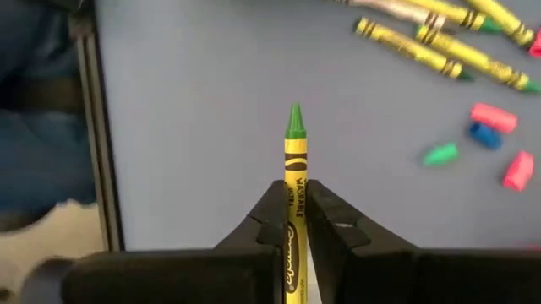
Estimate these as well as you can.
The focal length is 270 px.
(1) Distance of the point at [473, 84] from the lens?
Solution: That's 19.2 cm.
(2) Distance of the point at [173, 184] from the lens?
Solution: That's 25.0 cm.
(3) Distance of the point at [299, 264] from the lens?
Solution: That's 9.6 cm.
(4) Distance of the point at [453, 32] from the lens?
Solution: That's 19.0 cm.
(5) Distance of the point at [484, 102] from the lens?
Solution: That's 19.1 cm.
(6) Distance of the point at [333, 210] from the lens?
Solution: That's 7.8 cm.
